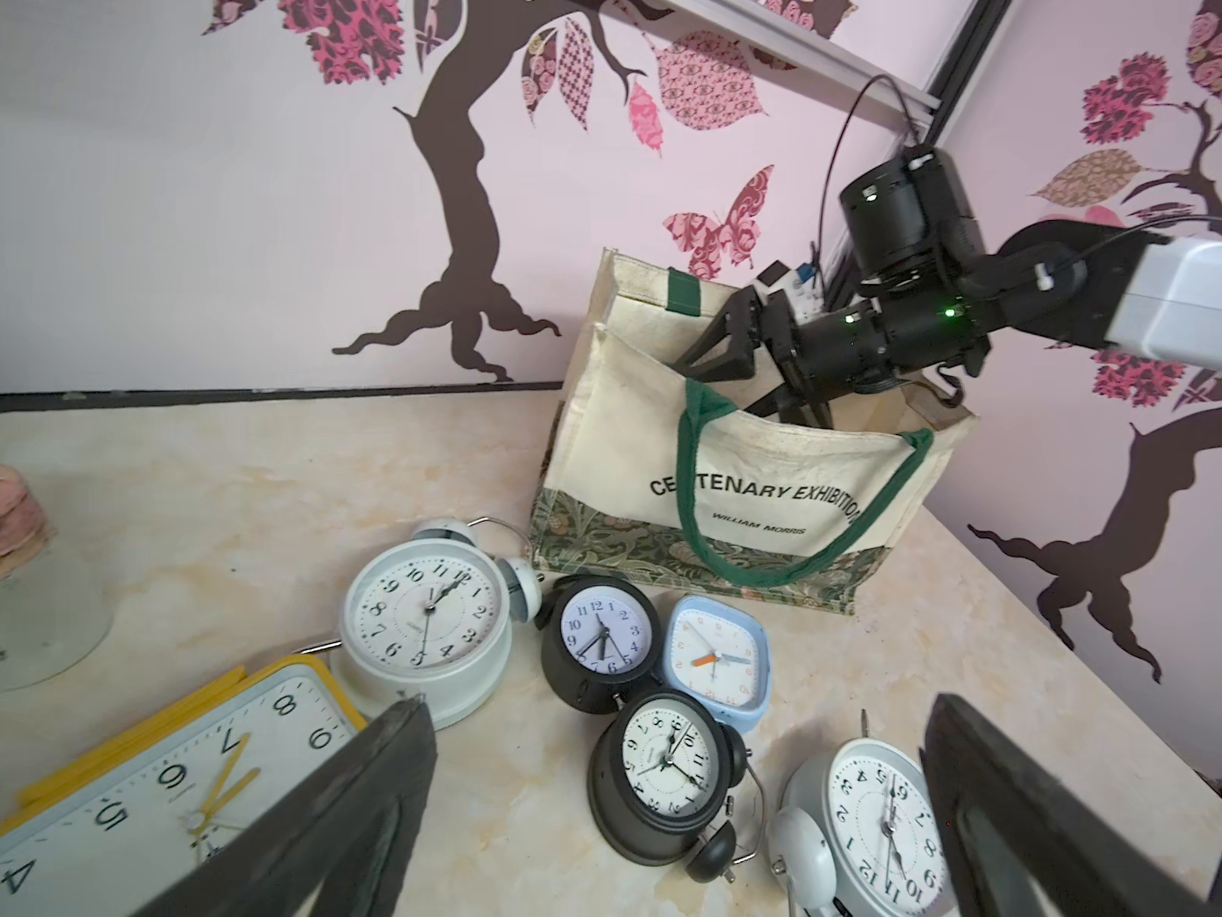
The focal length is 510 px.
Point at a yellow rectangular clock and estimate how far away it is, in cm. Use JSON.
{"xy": [132, 816], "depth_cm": 26.5}
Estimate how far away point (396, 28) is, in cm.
42.1
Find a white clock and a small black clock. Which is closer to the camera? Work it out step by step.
White clock: at (432, 603), depth ~ 35.3 cm
Small black clock: at (596, 622), depth ~ 40.3 cm
Compare the depths: 35.3 < 40.3
Closer to the camera: white clock
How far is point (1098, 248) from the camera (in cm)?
26.4
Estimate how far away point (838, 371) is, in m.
0.352
